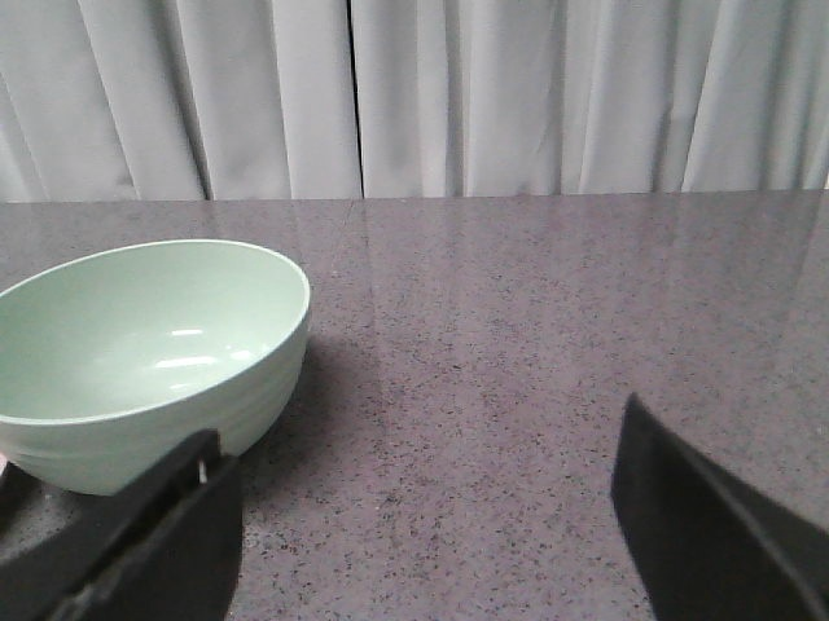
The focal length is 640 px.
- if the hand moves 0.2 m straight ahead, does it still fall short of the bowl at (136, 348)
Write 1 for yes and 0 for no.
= 1
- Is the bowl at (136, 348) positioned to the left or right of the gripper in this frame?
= left
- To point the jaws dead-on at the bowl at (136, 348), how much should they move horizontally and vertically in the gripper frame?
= left 0.201 m, down 0.125 m
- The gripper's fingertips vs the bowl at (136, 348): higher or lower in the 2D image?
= lower
